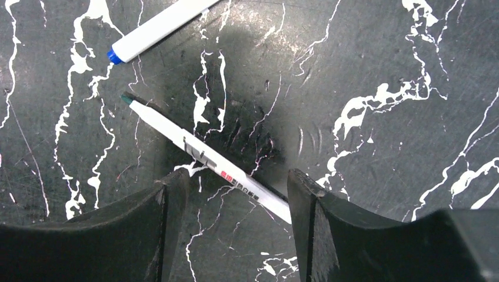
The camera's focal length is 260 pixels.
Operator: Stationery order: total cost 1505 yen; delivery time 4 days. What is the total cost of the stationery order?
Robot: 1505 yen
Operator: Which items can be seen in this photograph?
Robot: Two white pens and two gripper fingers
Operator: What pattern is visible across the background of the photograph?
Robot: Irregular, branching white veins run across it, resembling marble.
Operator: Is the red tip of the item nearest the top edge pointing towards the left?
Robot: It points left, but the tip is blue.
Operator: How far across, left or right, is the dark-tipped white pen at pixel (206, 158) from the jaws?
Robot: The lateral shift required before the jaws line up with the dark-tipped white pen at pixel (206, 158) is 1.7 centimetres to the left.
